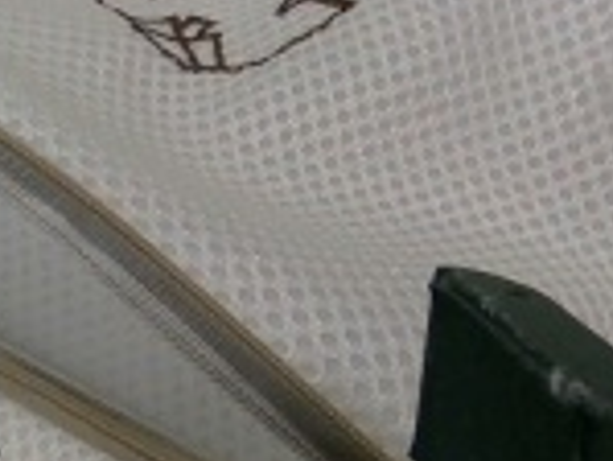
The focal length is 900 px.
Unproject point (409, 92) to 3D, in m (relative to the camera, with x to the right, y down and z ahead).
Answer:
(0.019, -0.026, 0.183)

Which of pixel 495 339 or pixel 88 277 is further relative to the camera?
pixel 88 277

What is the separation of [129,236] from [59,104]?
3.4 cm

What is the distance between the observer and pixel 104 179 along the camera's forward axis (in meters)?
0.141

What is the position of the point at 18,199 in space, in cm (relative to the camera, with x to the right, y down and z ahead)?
(-4.8, -0.5, 14.5)

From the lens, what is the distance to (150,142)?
16.8cm

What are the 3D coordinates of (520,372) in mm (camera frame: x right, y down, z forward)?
(19, 13, 84)

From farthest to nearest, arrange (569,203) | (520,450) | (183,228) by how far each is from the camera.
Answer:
1. (569,203)
2. (183,228)
3. (520,450)

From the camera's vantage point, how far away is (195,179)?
161 mm

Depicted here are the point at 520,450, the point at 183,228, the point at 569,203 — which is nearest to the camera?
the point at 520,450

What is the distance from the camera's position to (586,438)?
7.6 centimetres

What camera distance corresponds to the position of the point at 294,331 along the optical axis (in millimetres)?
137

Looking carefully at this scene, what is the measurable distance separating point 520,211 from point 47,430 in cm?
9.4

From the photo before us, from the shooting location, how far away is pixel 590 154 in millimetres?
177

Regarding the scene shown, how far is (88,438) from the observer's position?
0.148m

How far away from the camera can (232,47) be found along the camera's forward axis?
0.190 meters

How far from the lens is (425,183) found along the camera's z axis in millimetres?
175

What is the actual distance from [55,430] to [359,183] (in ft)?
0.238

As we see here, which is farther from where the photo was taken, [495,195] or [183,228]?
[495,195]

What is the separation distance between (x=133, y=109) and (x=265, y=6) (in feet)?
0.134

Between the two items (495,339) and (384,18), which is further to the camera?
(384,18)

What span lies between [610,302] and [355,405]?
5.5 centimetres

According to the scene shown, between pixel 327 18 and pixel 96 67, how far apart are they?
0.049 meters
